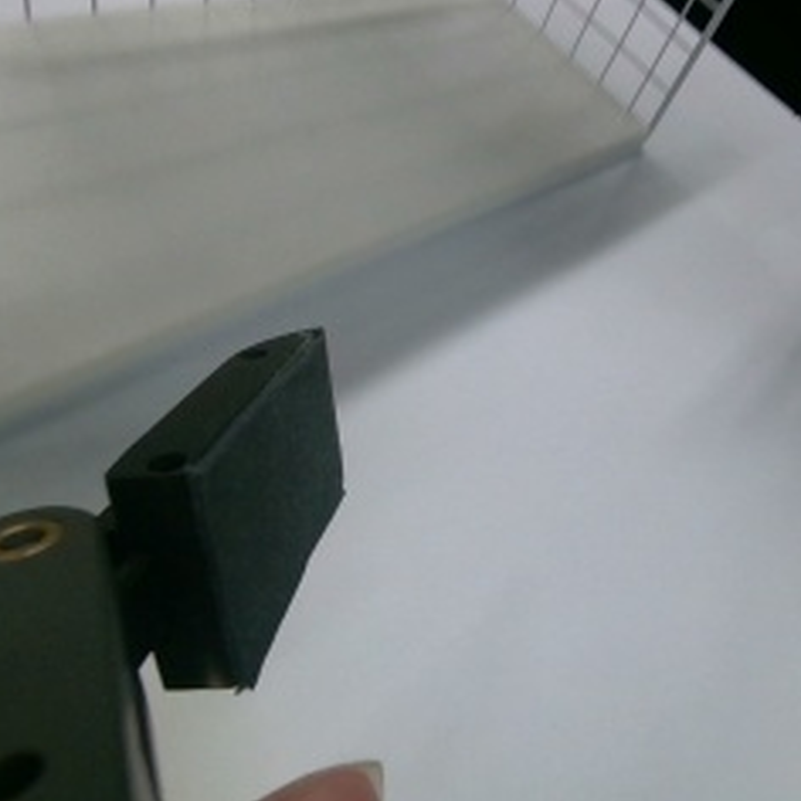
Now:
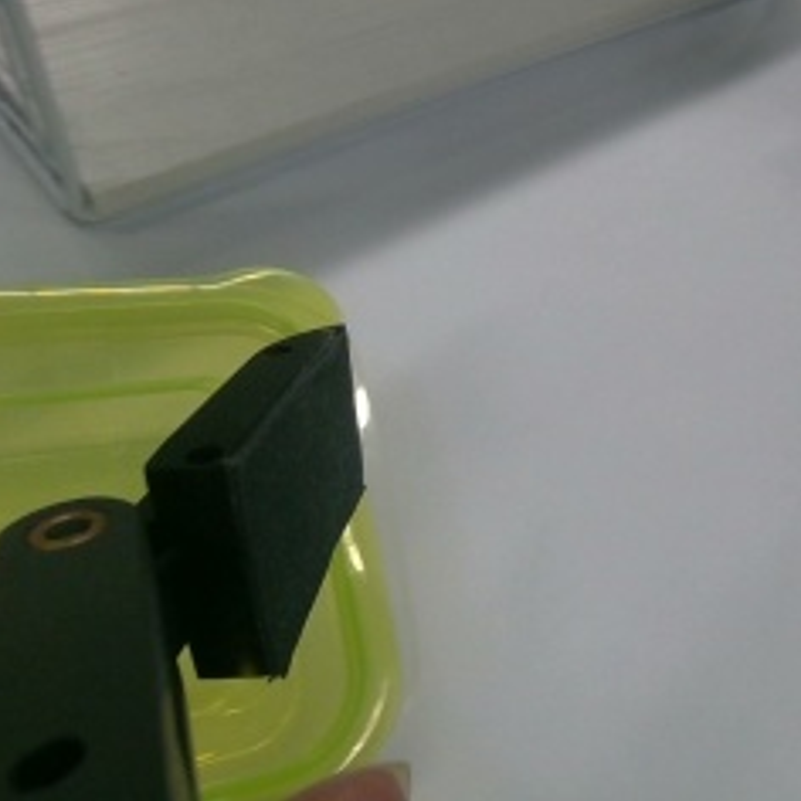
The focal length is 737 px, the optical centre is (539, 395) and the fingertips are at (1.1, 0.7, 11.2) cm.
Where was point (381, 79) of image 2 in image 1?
[215, 291]
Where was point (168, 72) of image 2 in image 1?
out of view
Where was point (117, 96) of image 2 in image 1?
out of view
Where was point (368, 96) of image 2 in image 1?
[198, 312]
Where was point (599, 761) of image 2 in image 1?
out of view
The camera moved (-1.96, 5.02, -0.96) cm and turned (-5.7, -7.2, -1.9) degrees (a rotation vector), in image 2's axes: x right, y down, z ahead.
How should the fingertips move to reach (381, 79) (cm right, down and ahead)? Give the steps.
Same point in image 1: (215, 291)
Lens distortion: small
Corrected for the turn = (215, 291) rotated by (5.7, 7.2, 1.9) degrees = (320, 212)
Shift in y = 212 - 79 = 133 px
Pixels from centre = 212 - 395 = -183 px
Depth = (focal length · move down - pixels from centre · move ahead) / shift = (737 · 5.02 - (-183) · (-0.96)) / 133 = (3699.74 - 175.68) / 133 = 3524.06 / 133 = 26.5 cm
Right of the camera = (x - centre x) · depth / focal length = (381 - 539) · 26.5 / 737 = -5.7 cm
Down from the camera = (y - centre y) · depth / focal length = (79 - 395) · 26.5 / 737 = -11.4 cm
Offset = (right, down, depth) - fingertips = (-5.7, -11.4, 26.5) - (1.1, 0.7, 11.2) = (-6.8, -12.1, 15.3) cm
Between the fingers? no
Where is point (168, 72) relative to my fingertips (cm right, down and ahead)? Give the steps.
Same point in image 1: out of view, so can't triangulate
Estimated depth ≈ 23.6 cm
Right of the camera ≈ -12.0 cm
Down from the camera ≈ -10.5 cm
Offset = (right, down, depth) - fingertips = (-12.0, -10.5, 23.6) - (1.1, 0.7, 11.2) = (-13.1, -11.2, 12.4) cm
Between the fingers? no
